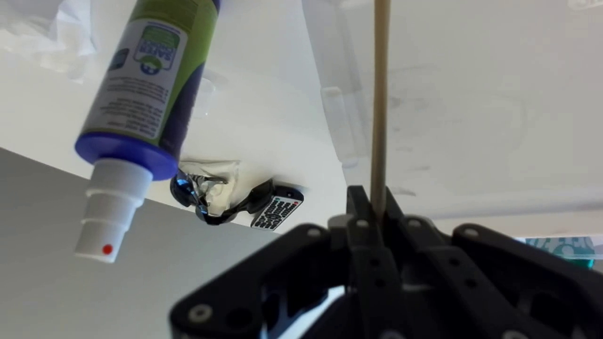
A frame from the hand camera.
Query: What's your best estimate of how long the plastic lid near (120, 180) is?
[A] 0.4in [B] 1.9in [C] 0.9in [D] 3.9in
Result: B
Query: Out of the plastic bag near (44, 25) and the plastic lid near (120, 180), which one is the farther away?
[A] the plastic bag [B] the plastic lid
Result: A
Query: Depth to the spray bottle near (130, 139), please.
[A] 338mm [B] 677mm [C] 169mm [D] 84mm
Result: C
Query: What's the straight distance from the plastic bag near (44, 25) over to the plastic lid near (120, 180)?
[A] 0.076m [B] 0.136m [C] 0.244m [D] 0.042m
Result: B
